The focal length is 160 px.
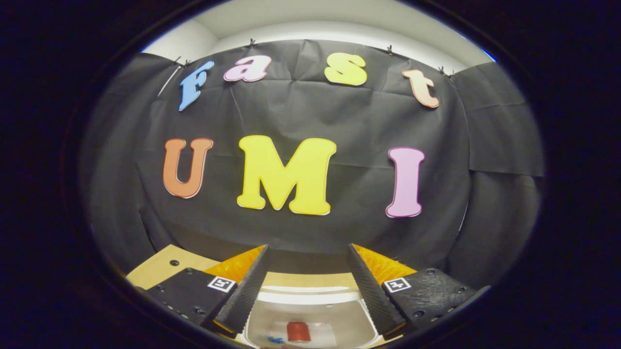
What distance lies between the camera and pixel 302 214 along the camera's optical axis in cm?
54.3

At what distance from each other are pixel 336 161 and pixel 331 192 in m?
0.125

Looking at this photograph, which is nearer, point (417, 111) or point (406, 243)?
point (417, 111)

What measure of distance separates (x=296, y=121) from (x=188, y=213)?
64.1cm

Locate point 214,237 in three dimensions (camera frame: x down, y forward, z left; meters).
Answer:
(0.283, 0.532, 0.420)

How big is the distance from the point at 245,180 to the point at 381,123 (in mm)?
571

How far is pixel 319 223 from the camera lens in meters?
0.543

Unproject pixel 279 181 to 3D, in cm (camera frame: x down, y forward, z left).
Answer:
(0.5, 53.2, 11.3)

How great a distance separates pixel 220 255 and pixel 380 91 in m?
1.093

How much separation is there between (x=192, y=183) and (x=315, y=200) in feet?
1.718

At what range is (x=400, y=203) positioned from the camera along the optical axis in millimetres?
509

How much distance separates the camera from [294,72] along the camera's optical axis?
1.654ft

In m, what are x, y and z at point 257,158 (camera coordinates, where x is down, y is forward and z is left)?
(-0.087, 0.525, 0.192)

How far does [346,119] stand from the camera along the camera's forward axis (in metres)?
0.527

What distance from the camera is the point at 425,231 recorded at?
0.541 m

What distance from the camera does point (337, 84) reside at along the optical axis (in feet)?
1.680

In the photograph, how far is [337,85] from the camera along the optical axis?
513mm

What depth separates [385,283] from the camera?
0.063m

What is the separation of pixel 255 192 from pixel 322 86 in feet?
1.767
